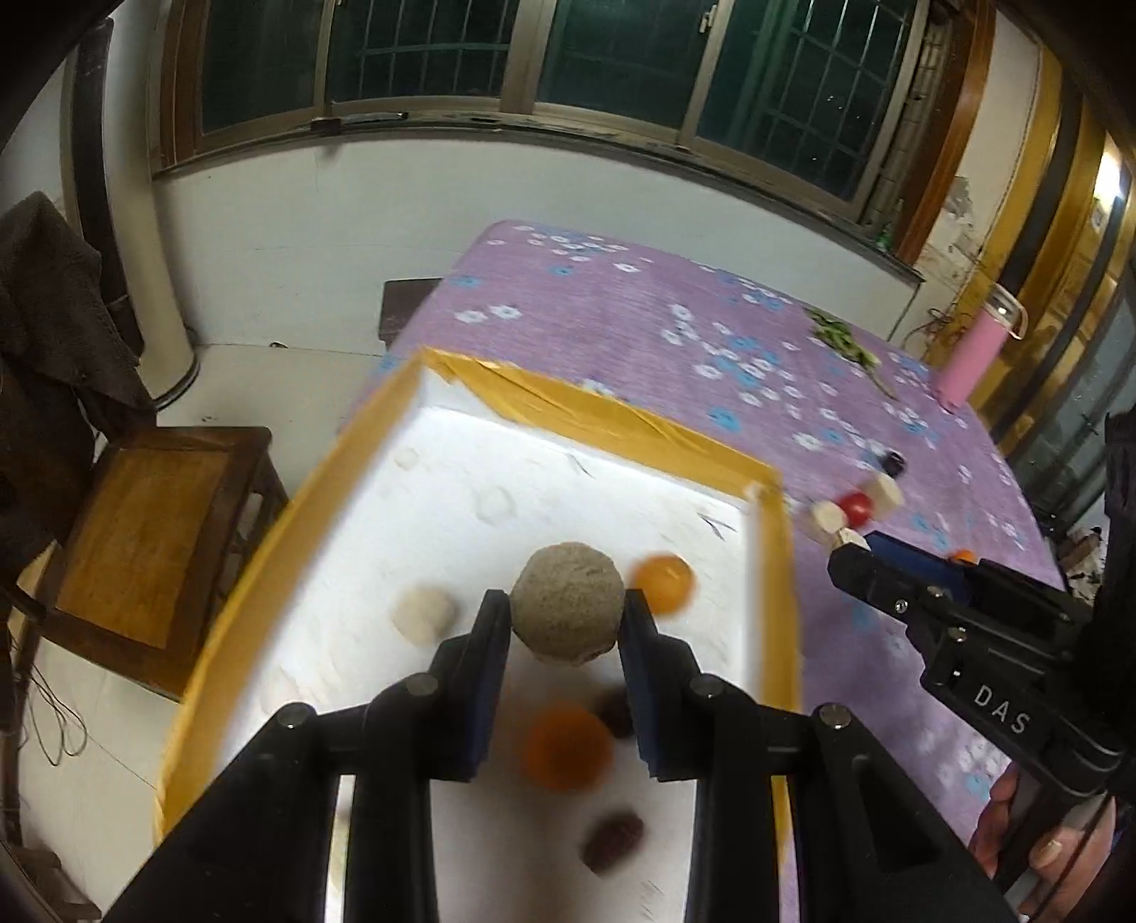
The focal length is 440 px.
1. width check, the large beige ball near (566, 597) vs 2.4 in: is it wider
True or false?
False
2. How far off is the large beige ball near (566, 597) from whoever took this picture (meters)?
0.104
